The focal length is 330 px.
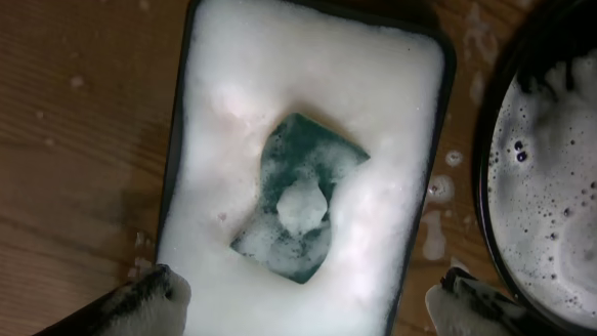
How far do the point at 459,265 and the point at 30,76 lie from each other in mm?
386

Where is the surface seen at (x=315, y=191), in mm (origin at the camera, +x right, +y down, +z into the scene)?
(13, 17, 248)

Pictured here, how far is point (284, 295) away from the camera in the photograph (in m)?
0.26

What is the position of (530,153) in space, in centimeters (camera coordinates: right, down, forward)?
(20.1, -1.3, 27.9)

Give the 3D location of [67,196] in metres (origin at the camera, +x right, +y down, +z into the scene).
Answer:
(-0.186, 0.023, 0.270)

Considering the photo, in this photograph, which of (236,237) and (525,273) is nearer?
(236,237)

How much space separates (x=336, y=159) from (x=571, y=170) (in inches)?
8.57

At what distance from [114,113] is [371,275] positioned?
0.776 ft

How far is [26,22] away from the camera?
0.25 meters

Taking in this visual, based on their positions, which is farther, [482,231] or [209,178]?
[482,231]

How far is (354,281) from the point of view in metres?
0.26

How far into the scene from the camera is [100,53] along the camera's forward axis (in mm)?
257

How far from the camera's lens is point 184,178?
0.24m

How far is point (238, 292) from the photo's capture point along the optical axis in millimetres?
255

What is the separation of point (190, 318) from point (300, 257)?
0.313ft

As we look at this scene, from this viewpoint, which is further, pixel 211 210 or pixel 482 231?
pixel 482 231

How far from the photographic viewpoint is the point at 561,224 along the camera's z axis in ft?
0.95

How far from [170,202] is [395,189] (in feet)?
0.54

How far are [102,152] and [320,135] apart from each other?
173mm

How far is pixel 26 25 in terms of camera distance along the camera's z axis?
0.826 ft

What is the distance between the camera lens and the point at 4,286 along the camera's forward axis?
0.28 m
